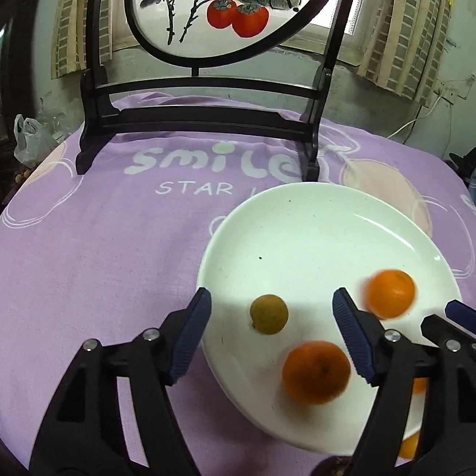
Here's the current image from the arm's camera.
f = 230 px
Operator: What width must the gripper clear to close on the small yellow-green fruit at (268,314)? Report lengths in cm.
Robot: 2.6 cm
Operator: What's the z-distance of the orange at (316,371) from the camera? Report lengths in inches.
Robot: 4.4 in
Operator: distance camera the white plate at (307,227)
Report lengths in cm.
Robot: 22.6 cm
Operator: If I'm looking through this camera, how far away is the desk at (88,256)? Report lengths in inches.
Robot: 6.3 in
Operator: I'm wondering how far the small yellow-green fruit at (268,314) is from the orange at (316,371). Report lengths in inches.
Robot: 2.0 in
